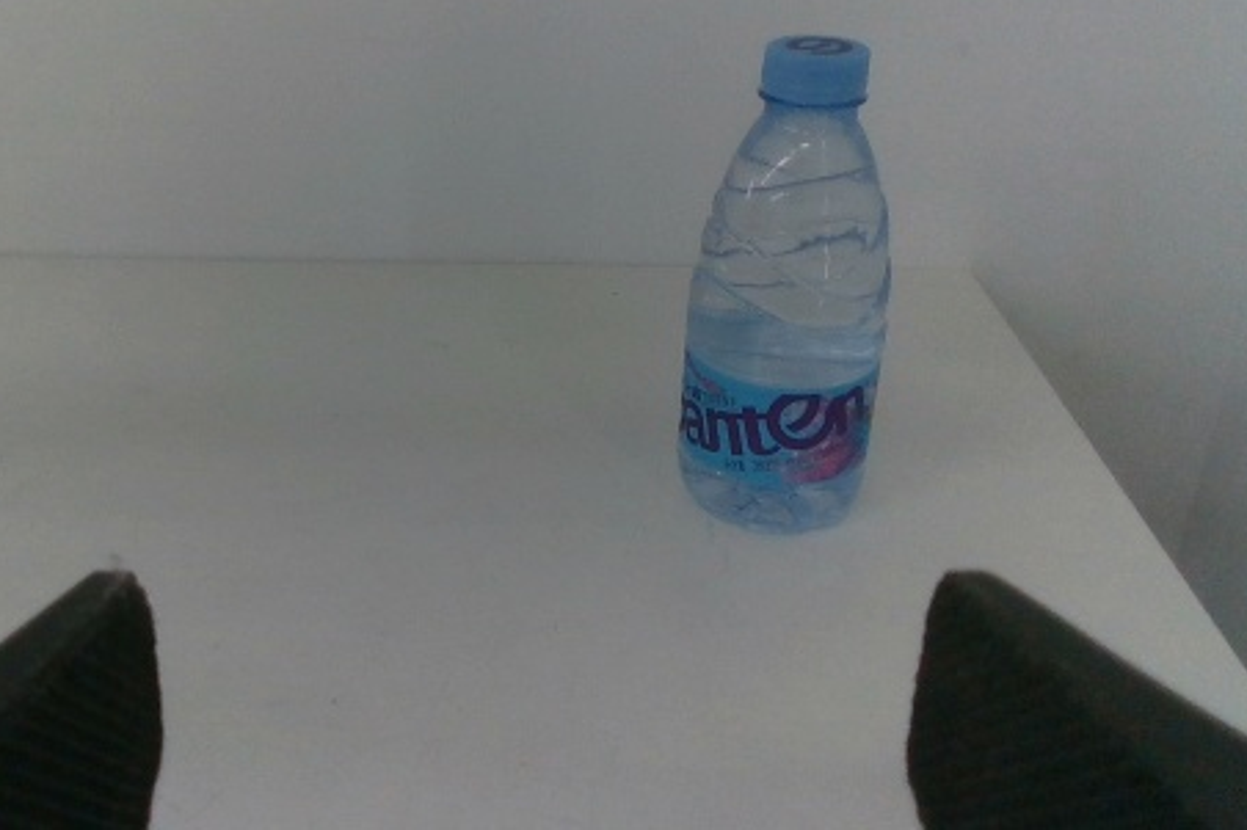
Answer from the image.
What gripper opening do I need for the blue cap, in centimetres? Digits only.
3.1
how far away is the blue cap from the camera in this shot
Use centimetres. Digits only.
37.8
